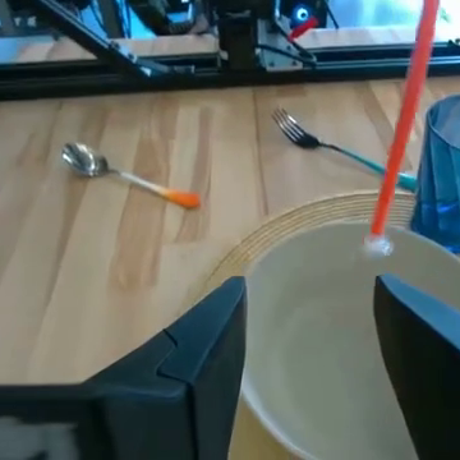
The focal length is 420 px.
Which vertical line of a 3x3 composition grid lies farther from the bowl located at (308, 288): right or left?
left

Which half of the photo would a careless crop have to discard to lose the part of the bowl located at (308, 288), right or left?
right

